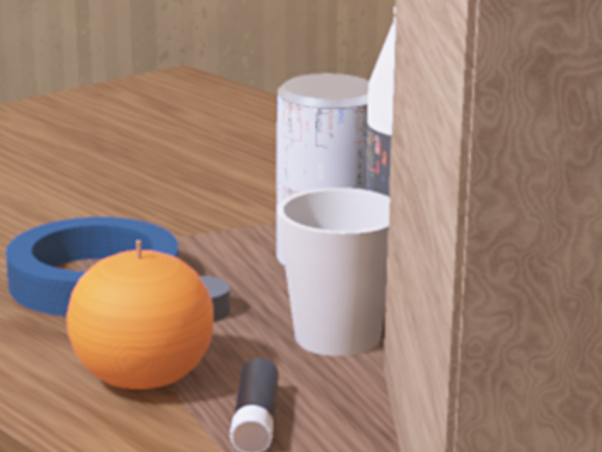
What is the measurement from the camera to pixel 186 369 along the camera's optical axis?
851 millimetres

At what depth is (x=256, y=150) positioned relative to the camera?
49.11 inches

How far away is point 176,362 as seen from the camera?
0.84 metres

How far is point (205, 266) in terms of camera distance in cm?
102.7

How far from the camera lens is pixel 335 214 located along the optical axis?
933 mm

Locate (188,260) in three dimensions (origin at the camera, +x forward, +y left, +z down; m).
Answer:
(1.037, 0.075, 0.023)

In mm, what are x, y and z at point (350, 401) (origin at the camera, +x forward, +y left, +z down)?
(853, -27, 97)

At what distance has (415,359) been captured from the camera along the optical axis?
735mm

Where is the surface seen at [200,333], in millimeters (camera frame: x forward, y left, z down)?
(845, 54, 58)

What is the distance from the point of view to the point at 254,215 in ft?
3.66

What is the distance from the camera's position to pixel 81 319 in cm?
83.7

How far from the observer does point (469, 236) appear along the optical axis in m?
0.59
